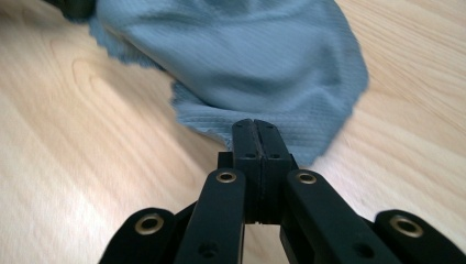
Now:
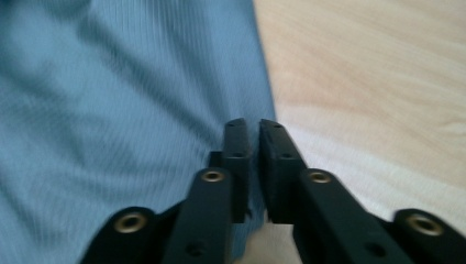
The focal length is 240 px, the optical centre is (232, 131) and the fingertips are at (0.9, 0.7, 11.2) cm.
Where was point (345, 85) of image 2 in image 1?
[387, 75]
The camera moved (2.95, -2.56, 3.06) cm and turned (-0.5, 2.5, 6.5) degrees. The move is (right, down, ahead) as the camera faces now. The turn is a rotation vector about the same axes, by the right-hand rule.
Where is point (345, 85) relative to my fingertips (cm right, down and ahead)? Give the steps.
Match in image 1: (387, 75)
Lens distortion: small
Without the rotation = (387, 75) rotated by (0.5, -2.5, -6.5) degrees = (366, 58)
Parallax in y = 58 − 85 = -27 px
Pixels from centre = 58 − 131 = -73 px
Depth = (focal length × move down − pixels from centre × move ahead) ÷ parallax = (240 × (-2.56) − (-73) × 3.06) ÷ (-27) = (-614.4 − (-223.38)) ÷ (-27) = -391.02 ÷ (-27) = 14.5 cm
Right of the camera = (x − centre x) × depth ÷ focal length = (345 − 232) × 14.5 ÷ 240 = 6.8 cm
Down from the camera = (y − centre y) × depth ÷ focal length = (85 − 131) × 14.5 ÷ 240 = -2.8 cm
Offset = (right, down, depth) − fingertips = (6.8, -2.8, 14.5) − (0.9, 0.7, 11.2) = (5.9, -3.5, 3.3) cm
Between the fingers? no
